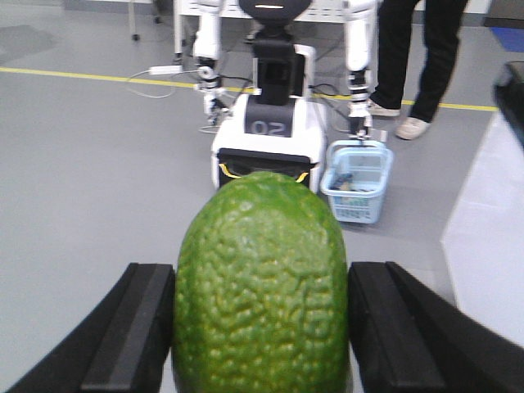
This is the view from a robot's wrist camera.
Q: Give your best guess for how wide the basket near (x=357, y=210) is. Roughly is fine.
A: I'd put it at 10 inches.
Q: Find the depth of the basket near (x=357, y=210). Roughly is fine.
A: 63 inches.
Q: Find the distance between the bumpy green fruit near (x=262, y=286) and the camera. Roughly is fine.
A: Somewhere near 4 inches.
